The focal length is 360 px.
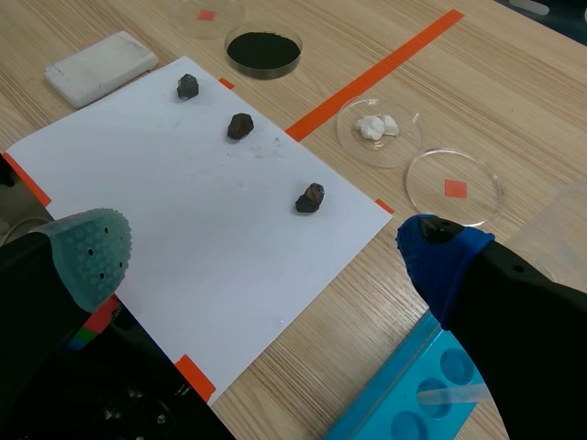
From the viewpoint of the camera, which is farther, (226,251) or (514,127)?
(514,127)

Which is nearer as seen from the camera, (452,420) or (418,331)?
(452,420)

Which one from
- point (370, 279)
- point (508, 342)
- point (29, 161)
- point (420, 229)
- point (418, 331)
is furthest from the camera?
point (29, 161)

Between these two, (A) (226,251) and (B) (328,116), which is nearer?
(A) (226,251)

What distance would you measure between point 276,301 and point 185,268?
0.256 ft

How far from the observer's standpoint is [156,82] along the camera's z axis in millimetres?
384

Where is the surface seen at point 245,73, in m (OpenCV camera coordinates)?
(-0.060, -0.161, 0.399)

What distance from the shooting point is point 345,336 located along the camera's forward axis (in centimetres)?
27.0

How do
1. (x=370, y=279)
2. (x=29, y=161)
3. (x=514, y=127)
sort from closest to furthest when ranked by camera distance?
(x=370, y=279), (x=29, y=161), (x=514, y=127)

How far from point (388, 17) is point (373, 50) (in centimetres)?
7.4

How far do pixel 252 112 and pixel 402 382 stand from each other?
28.3 centimetres

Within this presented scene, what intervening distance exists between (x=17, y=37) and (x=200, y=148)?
27.4 centimetres

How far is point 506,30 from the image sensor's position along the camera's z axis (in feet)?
1.54

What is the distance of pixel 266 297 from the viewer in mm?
281

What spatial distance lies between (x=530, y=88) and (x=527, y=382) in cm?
45.4

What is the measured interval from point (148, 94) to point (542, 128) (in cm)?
42.6

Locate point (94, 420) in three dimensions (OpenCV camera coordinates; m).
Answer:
(-0.137, 0.136, 0.238)

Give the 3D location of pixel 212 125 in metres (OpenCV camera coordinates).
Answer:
(-0.088, -0.094, 0.361)

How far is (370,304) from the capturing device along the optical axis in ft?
0.93

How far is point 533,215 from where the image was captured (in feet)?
1.08

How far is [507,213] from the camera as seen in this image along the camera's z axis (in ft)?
1.09

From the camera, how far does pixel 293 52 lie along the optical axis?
41.9 cm

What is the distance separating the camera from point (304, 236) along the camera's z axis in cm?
30.8
